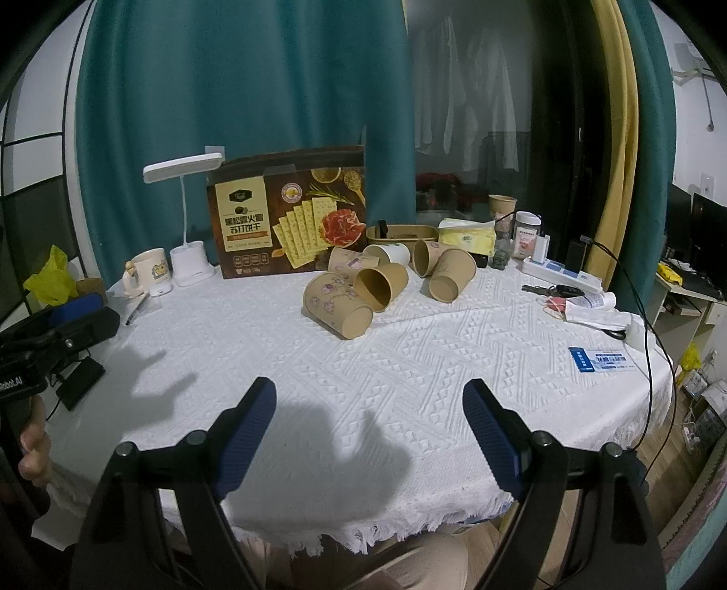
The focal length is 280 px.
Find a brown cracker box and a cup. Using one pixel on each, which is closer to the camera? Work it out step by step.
Brown cracker box: at (281, 212), depth ≈ 51.0 cm
Cup: at (329, 300), depth ≈ 36.5 cm
Depths: 36.5 < 51.0
Closer: cup
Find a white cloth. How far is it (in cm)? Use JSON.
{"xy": [369, 451], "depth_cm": 23.0}
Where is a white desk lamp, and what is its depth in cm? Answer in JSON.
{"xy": [190, 263], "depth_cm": 55.8}
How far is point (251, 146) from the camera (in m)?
0.527
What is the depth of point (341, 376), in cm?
31.8
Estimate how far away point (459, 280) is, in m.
0.428
